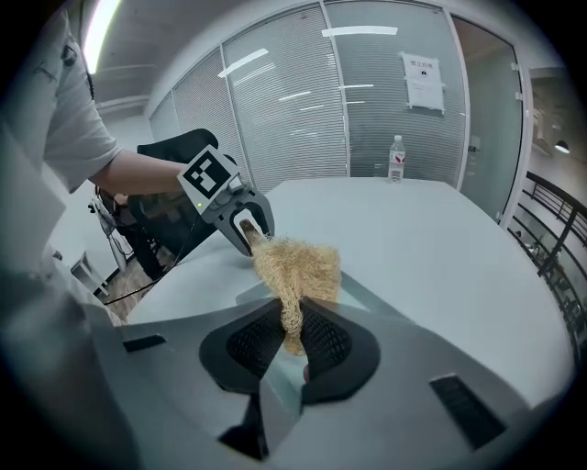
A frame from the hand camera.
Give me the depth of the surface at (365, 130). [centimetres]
87.8 centimetres

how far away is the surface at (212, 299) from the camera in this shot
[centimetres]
23.1 centimetres

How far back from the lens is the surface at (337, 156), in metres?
1.075 metres

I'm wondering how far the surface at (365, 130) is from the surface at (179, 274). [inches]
53.9 inches

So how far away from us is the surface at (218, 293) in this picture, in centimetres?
24.4 centimetres

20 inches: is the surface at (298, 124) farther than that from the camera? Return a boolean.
true

